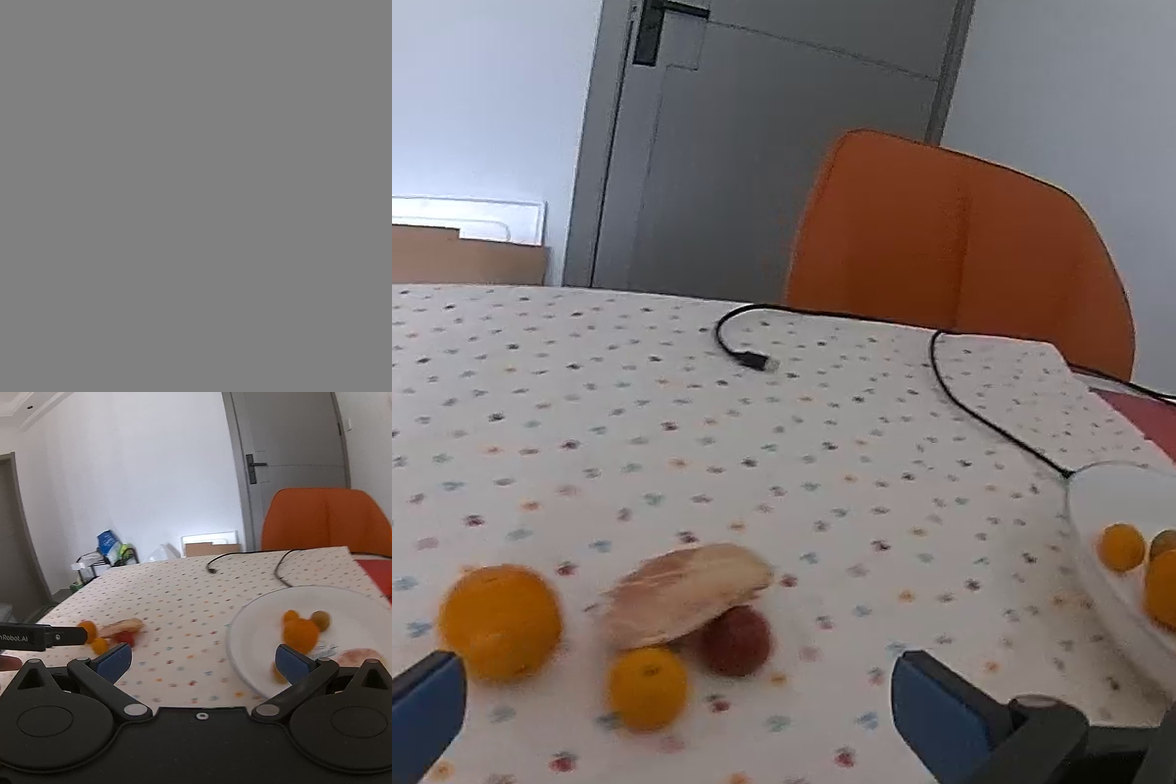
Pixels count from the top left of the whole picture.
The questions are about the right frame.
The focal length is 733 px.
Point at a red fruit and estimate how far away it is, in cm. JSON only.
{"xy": [736, 640], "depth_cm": 23.8}
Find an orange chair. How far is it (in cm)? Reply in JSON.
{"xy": [965, 245], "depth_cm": 79.0}
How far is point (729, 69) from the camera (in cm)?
147.0
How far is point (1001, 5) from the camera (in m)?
1.326
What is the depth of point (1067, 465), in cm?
43.6
